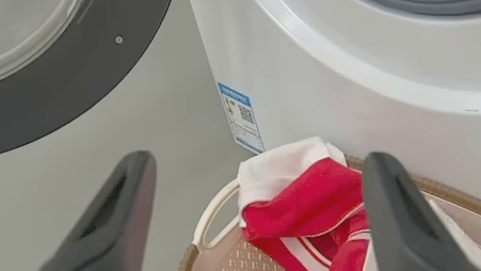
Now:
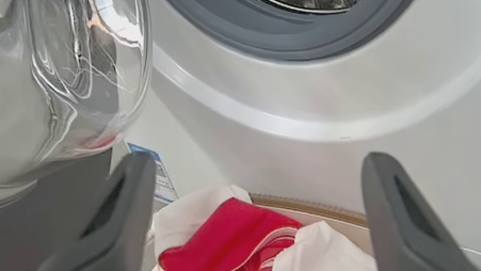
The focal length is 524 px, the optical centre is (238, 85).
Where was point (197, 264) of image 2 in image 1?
[282, 222]
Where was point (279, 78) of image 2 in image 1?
[400, 34]
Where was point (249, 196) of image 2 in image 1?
[344, 159]
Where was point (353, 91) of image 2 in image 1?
out of view
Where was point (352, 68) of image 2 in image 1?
out of view
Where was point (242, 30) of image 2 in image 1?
out of view
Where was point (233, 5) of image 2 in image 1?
out of view
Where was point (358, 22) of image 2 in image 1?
out of view
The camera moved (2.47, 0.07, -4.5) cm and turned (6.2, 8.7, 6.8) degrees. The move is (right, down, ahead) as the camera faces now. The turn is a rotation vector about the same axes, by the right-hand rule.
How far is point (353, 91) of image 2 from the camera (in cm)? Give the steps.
In image 1: out of view, so can't triangulate
Estimated depth ~ 46.0 cm
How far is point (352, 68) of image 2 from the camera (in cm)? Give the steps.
In image 1: out of view, so can't triangulate
Estimated depth ~ 44.8 cm
